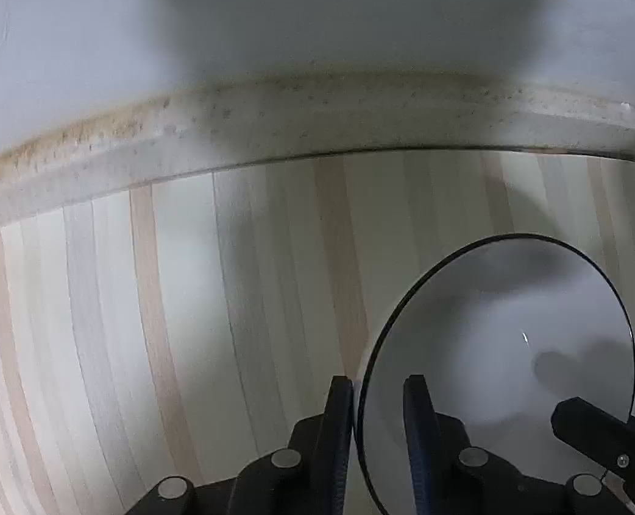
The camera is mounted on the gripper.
[request] If I drew a straight line from pixel 375,324 to pixel 467,365, how long would it be in cm?
[reply] 4.5
[request] If I drew a straight line from pixel 214,262 to pixel 315,471, how long would it be in cm?
[reply] 10.8
[request] If I drew a straight line from pixel 173,441 to pixel 449,8, how long would it be in cm?
[reply] 21.3
[request] depth from camera for pixel 375,324
Give it in cm.
[reply] 16.4
[request] Find which of pixel 467,365 and pixel 449,8 lies farther from the camera.
[reply] pixel 467,365
